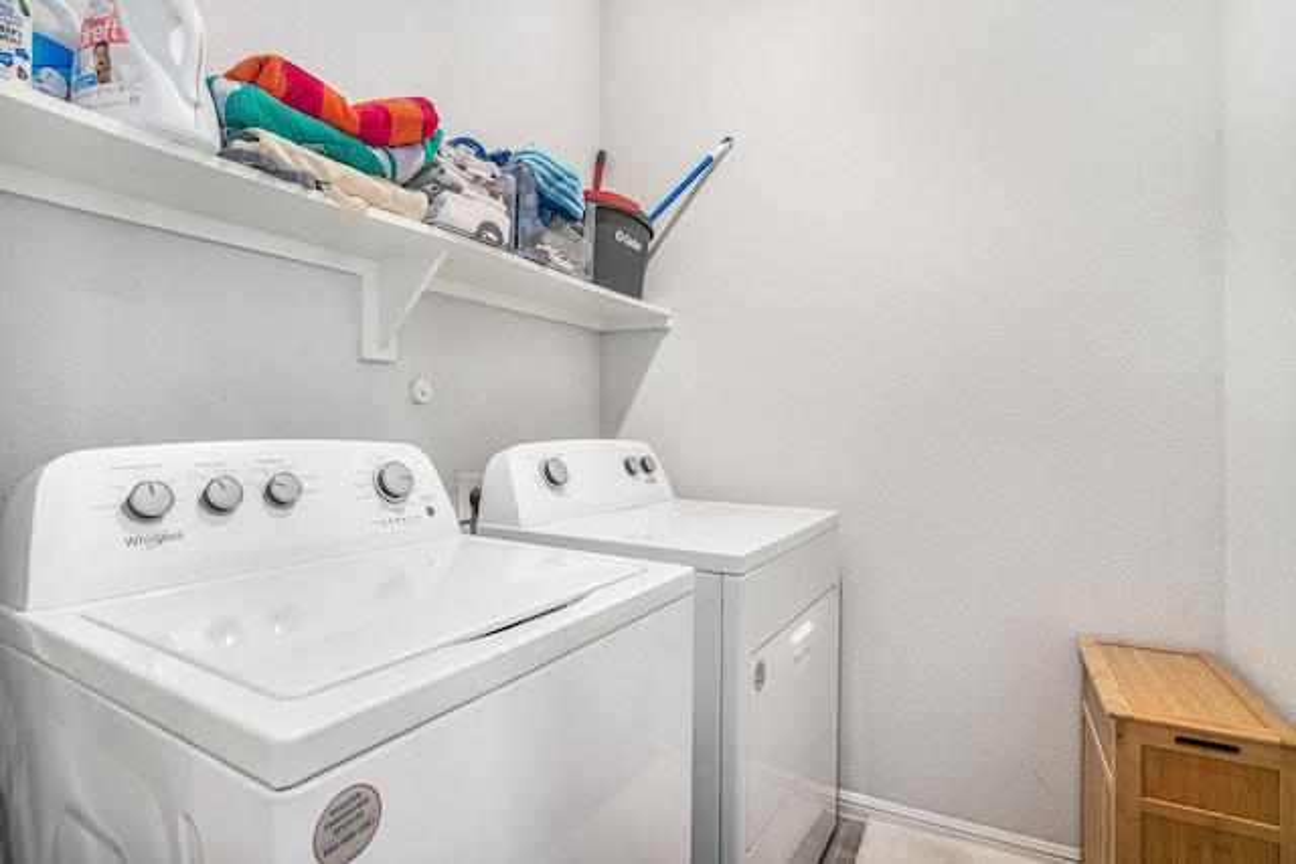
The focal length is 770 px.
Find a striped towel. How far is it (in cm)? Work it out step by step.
Location: (337, 108)
Endpoints: (233, 67), (432, 134)
Apparent span = √((432 - 233)² + (134 - 67)²) = 210 px
True span ≈ 32.8 cm
Distance from the camera = focal length × true span / apparent span = 770 × 32.8 / 210 = 120.3 cm
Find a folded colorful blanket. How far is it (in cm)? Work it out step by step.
Location: (318, 132)
Endpoints: (211, 94), (424, 168)
Apparent span = √((424 - 211)² + (168 - 94)²) = 225 px
True span ≈ 33.8 cm
Distance from the camera = focal length × true span / apparent span = 770 × 33.8 / 225 = 115.7 cm
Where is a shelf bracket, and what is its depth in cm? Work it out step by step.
Location: (393, 300)
Endpoints: (361, 359), (418, 253)
Apparent span = √((418 - 361)² + (359 - 253)²) = 120 px
True span ≈ 23.3 cm
Distance from the camera = focal length × true span / apparent span = 770 × 23.3 / 120 = 149.5 cm
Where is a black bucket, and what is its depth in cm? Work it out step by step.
Location: (618, 245)
Endpoints: (606, 193), (628, 296)
Apparent span = √((628 - 606)² + (296 - 193)²) = 105 px
True span ≈ 26.2 cm
Distance from the camera = focal length × true span / apparent span = 770 × 26.2 / 105 = 192.1 cm
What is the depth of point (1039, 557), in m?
1.699
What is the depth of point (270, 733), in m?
0.639
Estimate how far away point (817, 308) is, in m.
1.935
